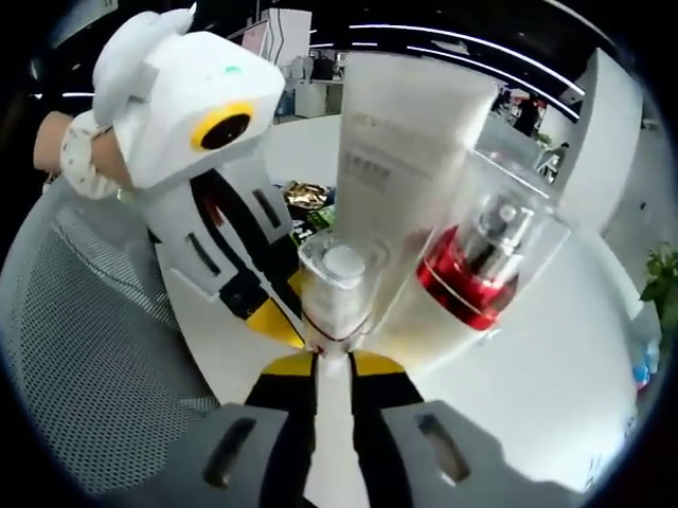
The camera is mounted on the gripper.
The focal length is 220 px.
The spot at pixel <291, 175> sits 36.0 cm from the camera.
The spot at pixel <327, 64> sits 260.2 cm from the camera.
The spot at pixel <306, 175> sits 36.3 cm from the camera.
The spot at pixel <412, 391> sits 6.6 cm from the camera.
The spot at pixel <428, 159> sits 6.2 cm from the camera.
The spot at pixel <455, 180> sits 6.0 cm from the camera.
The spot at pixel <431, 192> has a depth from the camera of 6.7 cm.
